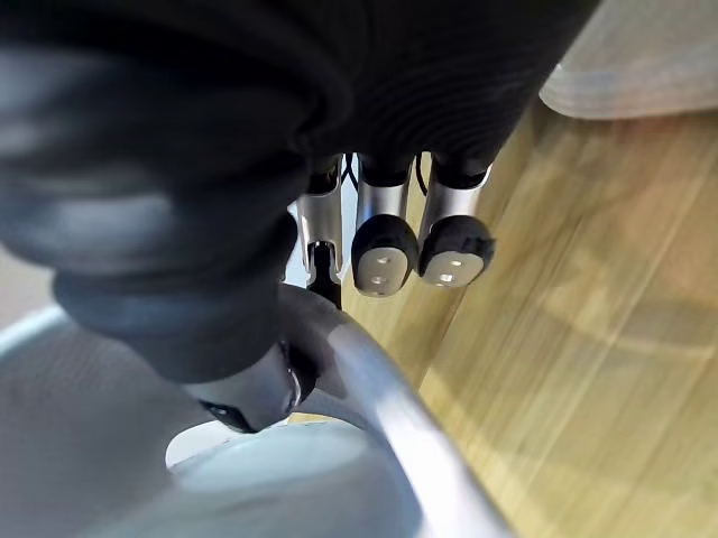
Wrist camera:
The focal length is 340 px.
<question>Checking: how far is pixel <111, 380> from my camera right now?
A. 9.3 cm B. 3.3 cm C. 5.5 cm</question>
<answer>A</answer>
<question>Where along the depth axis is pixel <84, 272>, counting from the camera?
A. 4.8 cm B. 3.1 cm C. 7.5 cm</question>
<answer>A</answer>
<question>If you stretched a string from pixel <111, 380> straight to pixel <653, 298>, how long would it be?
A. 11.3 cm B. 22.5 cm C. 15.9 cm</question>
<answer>C</answer>
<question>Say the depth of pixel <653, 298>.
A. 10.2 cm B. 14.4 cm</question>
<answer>A</answer>
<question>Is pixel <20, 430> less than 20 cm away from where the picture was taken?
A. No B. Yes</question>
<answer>B</answer>
